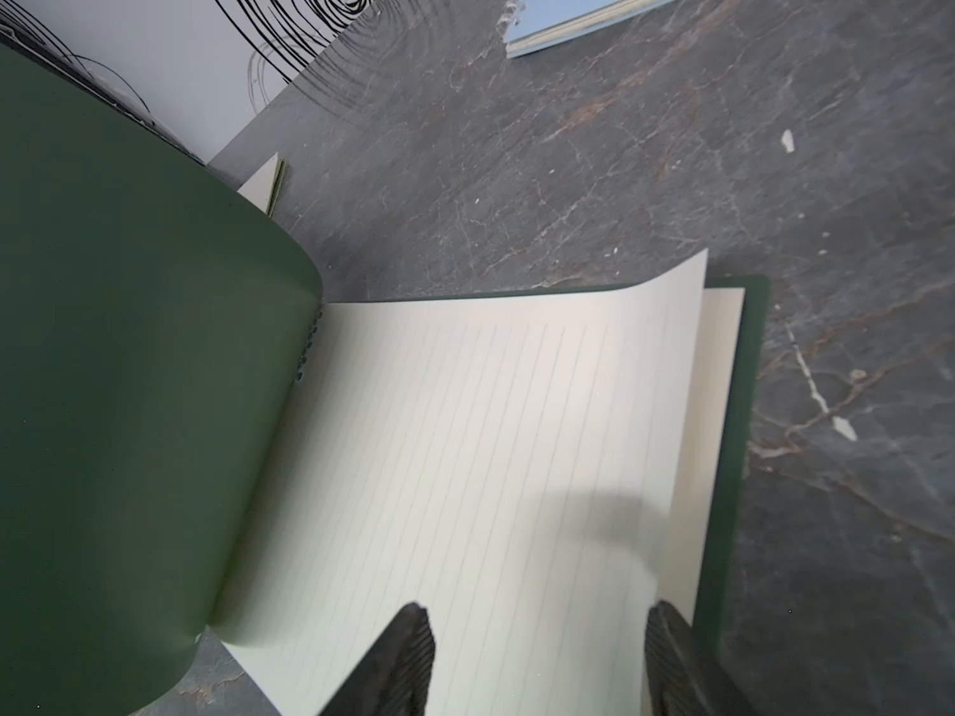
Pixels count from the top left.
Say the move that gets the fingers lined up with the green cover at x=132, y=297. In millimetres, please. Leave out the unit. Positive means right and up.
Answer: [-148, 44]
Q: in the gripper's own frame, how should the end effector translate to align with the dark green notebook at x=132, y=419? In millimetres, please. Leave out the unit. Count right and up as positive.
Answer: [-153, 4]
How far forward must the end effector still travel before its fingertips come level with the cream top page? In millimetres, please. Leave out the unit.
Answer: 71
How far laterally do the gripper fingers have to travel to be aligned with the cream top page? In millimetres, please. Leave out the unit. Use signs: + is right.
Answer: -27
